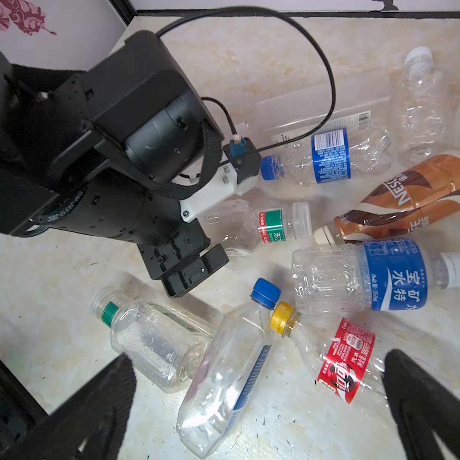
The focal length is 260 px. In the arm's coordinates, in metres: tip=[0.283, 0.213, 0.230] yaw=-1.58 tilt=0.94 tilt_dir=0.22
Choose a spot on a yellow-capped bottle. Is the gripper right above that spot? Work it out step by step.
Yellow-capped bottle: pixel (339, 358)
Where the gripper would land: (308, 353)
Error right in the picture ≈ 0.027 m
Error up in the picture ≈ -0.004 m
Picture right, in the arm's axes = (cos(yaw), sin(yaw)) = (cos(-1.58), sin(-1.58)) = (-0.009, -1.000)
Picture up, in the arm's axes = (-sin(yaw), cos(yaw)) = (1.000, -0.009)
Move = error right × picture right + error up × picture up = 0.027 × (-0.009, -1.000) + (-0.004) × (1.000, -0.009) = (-0.004, -0.027) m
Target = tip + move = (0.283, 0.213) + (-0.004, -0.027) = (0.279, 0.186) m
Length of the move = √((-0.004)² + (-0.027)²) = 0.027 m
Lined up (within 0.02 m)? 0.027 ≥ 0.02, so no
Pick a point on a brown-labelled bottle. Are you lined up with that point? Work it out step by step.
Brown-labelled bottle: pixel (411, 199)
Where the gripper would land: (308, 353)
Error right in the picture ≈ 0.113 m
Error up in the picture ≈ 0.127 m
Picture right, in the arm's axes = (cos(yaw), sin(yaw)) = (cos(-1.58), sin(-1.58)) = (-0.009, -1.000)
Picture up, in the arm's axes = (-sin(yaw), cos(yaw)) = (1.000, -0.009)
Move = error right × picture right + error up × picture up = 0.113 × (-0.009, -1.000) + 0.127 × (1.000, -0.009) = (0.126, -0.114) m
Target = tip + move = (0.283, 0.213) + (0.126, -0.114) = (0.409, 0.099) m
Length of the move = √(0.126² + (-0.114)²) = 0.170 m
Lined up (within 0.02 m)? 0.170 ≥ 0.02, so no
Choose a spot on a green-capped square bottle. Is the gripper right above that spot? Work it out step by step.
Green-capped square bottle: pixel (156, 342)
Where the gripper would land: (308, 353)
Error right in the picture ≈ -0.164 m
Error up in the picture ≈ 0.010 m
Picture right, in the arm's axes = (cos(yaw), sin(yaw)) = (cos(-1.58), sin(-1.58)) = (-0.009, -1.000)
Picture up, in the arm's axes = (-sin(yaw), cos(yaw)) = (1.000, -0.009)
Move = error right × picture right + error up × picture up = -0.164 × (-0.009, -1.000) + 0.010 × (1.000, -0.009) = (0.011, 0.164) m
Target = tip + move = (0.283, 0.213) + (0.011, 0.164) = (0.294, 0.377) m
Length of the move = √(0.011² + 0.164²) = 0.164 m
Lined up (within 0.02 m)? 0.164 ≥ 0.02, so no
